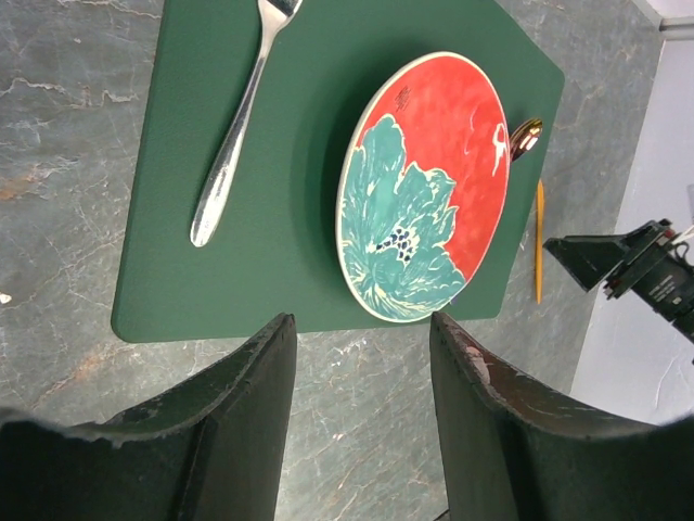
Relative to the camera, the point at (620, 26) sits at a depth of 60 cm.
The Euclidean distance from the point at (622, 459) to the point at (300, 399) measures 35 cm.
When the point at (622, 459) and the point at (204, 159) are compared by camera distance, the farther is the point at (204, 159).
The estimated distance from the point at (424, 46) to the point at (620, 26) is 41 cm.
